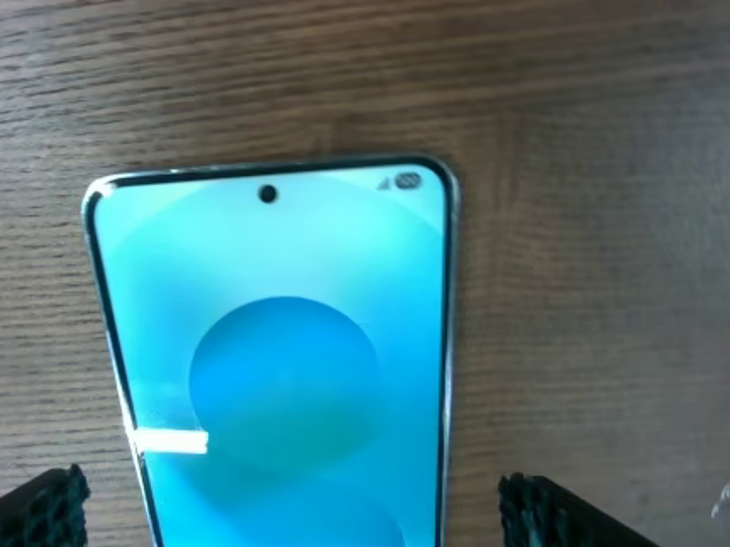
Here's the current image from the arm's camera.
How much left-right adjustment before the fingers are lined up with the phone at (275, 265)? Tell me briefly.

Close to 0.5cm to the left.

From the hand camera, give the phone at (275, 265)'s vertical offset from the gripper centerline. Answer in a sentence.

Jog 3.1cm up.

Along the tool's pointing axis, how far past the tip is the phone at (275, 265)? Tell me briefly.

About 3.3cm.

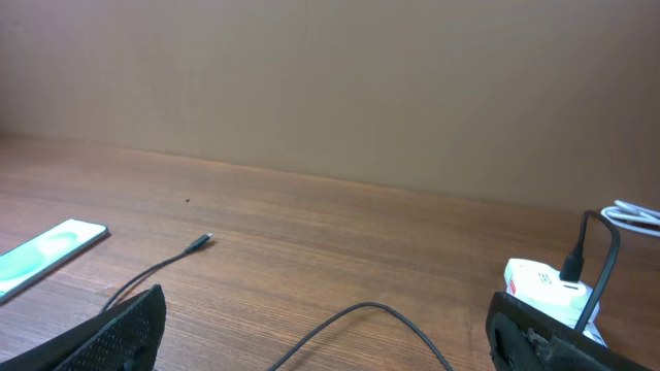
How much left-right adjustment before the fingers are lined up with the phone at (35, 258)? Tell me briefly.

Close to 33.9cm to the left.

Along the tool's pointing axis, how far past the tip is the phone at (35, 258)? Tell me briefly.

About 23.9cm.

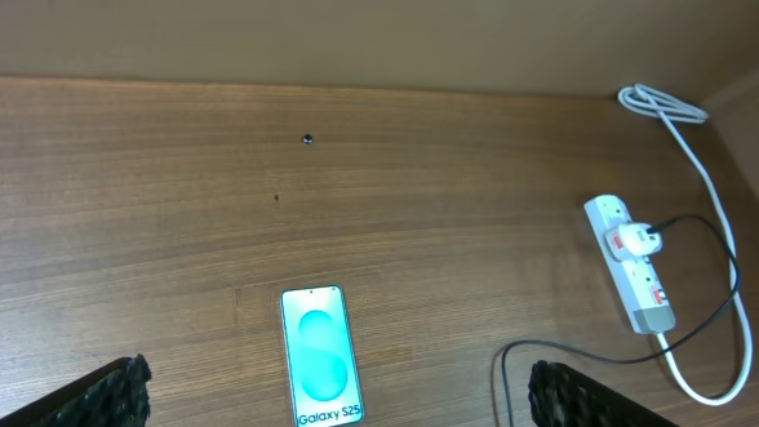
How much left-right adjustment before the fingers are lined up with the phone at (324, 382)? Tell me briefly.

Close to 2.3cm to the left.

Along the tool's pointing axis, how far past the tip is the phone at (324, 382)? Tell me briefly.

About 24.9cm.

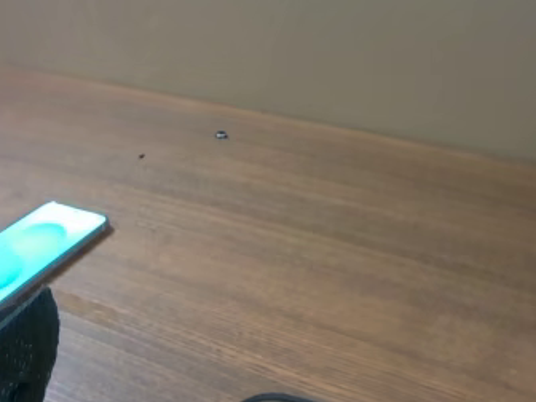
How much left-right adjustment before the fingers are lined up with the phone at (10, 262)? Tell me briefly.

Close to 22.1cm to the left.

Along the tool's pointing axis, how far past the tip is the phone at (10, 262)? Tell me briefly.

About 23.1cm.

